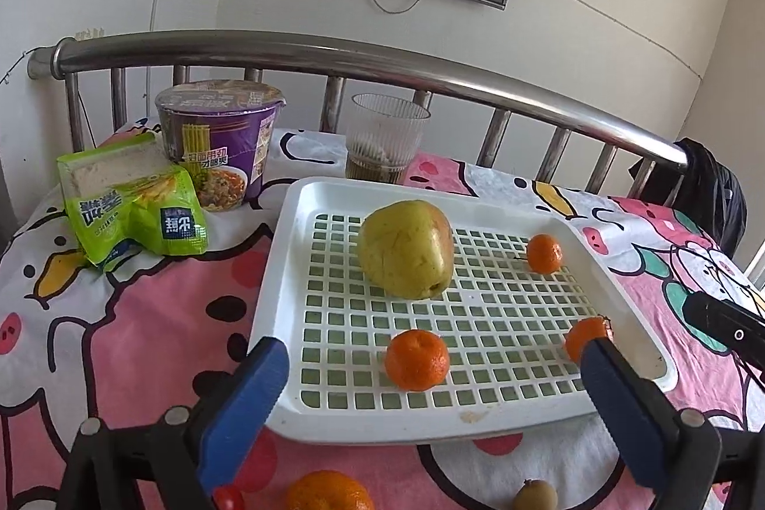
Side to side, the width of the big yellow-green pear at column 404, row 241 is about 6.7cm.
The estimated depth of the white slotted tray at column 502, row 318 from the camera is 28.0cm.
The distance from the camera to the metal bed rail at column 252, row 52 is 43.7cm.
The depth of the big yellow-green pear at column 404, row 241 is 23.4cm.
